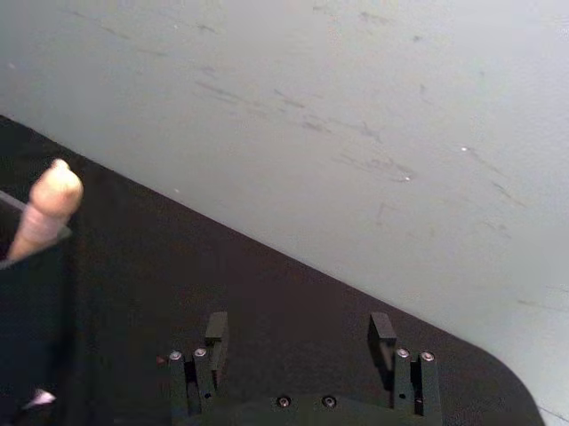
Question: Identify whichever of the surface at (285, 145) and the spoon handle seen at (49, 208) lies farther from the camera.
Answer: surface at (285, 145)

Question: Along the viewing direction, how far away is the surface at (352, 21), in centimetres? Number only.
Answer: 34.7

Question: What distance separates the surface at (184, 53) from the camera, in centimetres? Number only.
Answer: 41.1

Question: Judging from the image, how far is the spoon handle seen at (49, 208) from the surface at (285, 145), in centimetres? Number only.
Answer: 29.3

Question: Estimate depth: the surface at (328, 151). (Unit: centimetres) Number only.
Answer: 39.9

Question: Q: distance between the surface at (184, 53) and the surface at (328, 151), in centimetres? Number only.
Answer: 20.6

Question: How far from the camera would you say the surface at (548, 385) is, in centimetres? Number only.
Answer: 41.7

